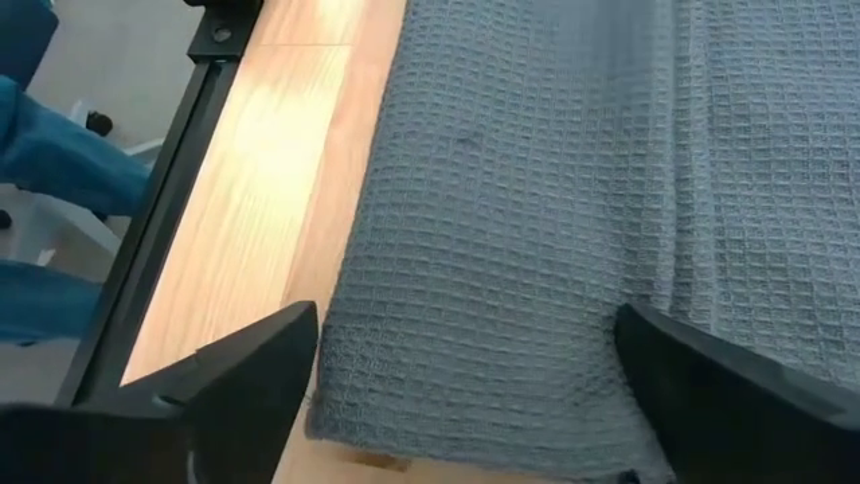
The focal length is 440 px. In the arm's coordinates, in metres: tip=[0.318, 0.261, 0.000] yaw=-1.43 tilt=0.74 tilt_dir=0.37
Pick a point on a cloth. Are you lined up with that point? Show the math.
Cloth: at (613, 167)
Spot straight below the gripper: (474, 318)
Error right in the picture ≈ 0.038 m
Error up in the picture ≈ 0.038 m
Picture right, in the arm's axes = (cos(yaw), sin(yaw)) = (cos(-1.43), sin(-1.43)) = (0.140, -0.990)
Picture up, in the arm's axes = (-sin(yaw), cos(yaw)) = (0.990, 0.140)
Move = error right * picture right + error up * picture up = 0.038 * (0.140, -0.990) + 0.038 * (0.990, 0.140) = (0.043, -0.032) m
New position = tip + move = (0.318, 0.261) + (0.043, -0.032) = (0.361, 0.229) m
Distance to move = sqrt(0.043^2 + (-0.032)^2) = 0.054 m
Lined up (within 0.02 m)? 0.054 >= 0.02, so no
